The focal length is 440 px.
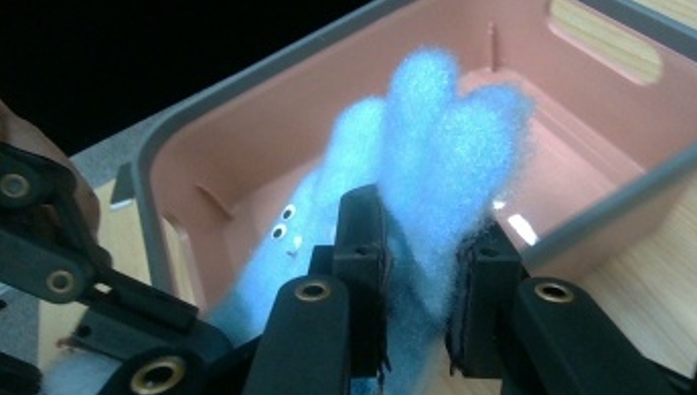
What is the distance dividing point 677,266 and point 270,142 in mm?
253

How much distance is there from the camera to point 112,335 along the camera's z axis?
0.10 m

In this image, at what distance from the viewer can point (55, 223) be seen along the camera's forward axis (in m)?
0.10

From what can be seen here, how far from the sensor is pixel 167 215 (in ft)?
0.83

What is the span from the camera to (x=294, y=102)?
29.6cm

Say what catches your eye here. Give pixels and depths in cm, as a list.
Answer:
- pink plastic bin (643, 92): 22.9 cm

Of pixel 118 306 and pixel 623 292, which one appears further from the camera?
pixel 623 292

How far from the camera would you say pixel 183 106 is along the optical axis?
0.27 m

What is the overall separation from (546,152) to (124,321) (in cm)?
26.0

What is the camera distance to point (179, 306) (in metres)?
0.11

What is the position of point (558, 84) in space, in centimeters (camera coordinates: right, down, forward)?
(14.0, -7.6, 28.9)

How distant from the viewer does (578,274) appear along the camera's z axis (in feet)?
0.73

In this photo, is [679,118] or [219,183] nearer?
[679,118]

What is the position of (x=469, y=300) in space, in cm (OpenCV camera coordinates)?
(2.1, 1.8, 7.6)

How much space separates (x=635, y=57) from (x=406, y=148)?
1.002 ft

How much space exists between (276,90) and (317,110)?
3.4 centimetres

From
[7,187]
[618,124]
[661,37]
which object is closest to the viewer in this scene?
[7,187]

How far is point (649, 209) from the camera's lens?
0.646 ft
